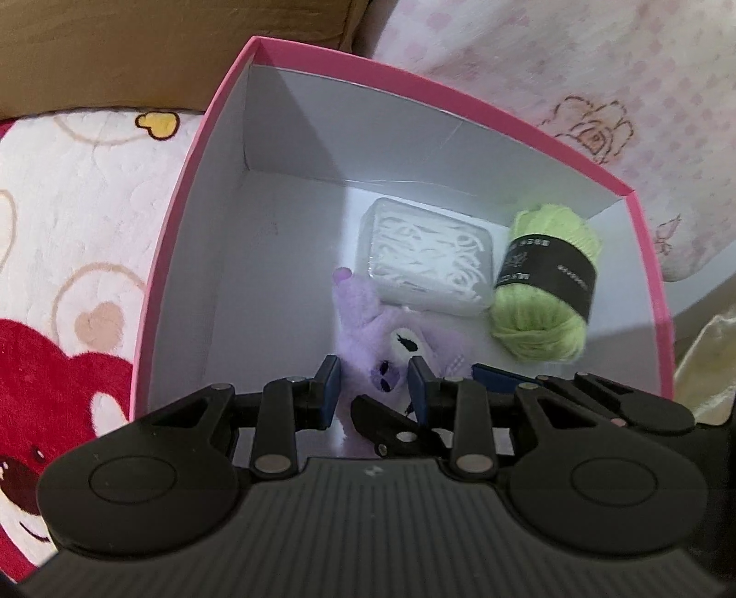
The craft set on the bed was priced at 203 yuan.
### Calculate the distance from the pink box @ [193, 193] to the purple plush @ [364, 318].
Around 9.6 centimeters

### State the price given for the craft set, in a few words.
203 yuan

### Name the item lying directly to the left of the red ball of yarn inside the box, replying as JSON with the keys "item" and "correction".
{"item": "clear plastic case with white strands or pieces inside", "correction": "the yarn is light green, not red"}

### What's the camera's distance to the pink box @ [193, 193]?
Around 10.7 centimeters

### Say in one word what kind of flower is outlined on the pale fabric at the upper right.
Rose

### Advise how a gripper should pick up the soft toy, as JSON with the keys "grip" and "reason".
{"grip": "close gently around the body and lift slowly", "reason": "it is soft and squashes easily, and a light hold avoids pulling on its ears or face"}

